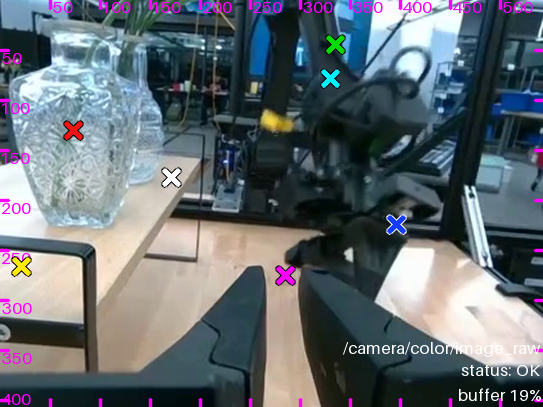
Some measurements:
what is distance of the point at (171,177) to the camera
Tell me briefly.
The point at (171,177) sits 43.4 centimetres from the camera.

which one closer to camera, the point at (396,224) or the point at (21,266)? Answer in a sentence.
Of the point at (396,224) and the point at (21,266), the one in front from the camera's view is the point at (21,266).

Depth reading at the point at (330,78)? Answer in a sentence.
Looking through the camera, the point at (330,78) is about 50.2 centimetres away.

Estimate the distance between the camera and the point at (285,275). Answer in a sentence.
The camera sees the point at (285,275) at a depth of 58.3 centimetres.

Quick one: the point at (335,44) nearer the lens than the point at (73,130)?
no

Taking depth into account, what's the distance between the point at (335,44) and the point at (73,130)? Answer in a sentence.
A straight line from the point at (335,44) to the point at (73,130) would be 38.4 centimetres long.

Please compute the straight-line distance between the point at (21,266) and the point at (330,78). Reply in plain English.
Straight-line distance, the point at (21,266) to the point at (330,78): 40.1 centimetres.

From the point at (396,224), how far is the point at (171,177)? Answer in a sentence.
Measured point to point, the point at (396,224) and the point at (171,177) are 22.9 centimetres apart.

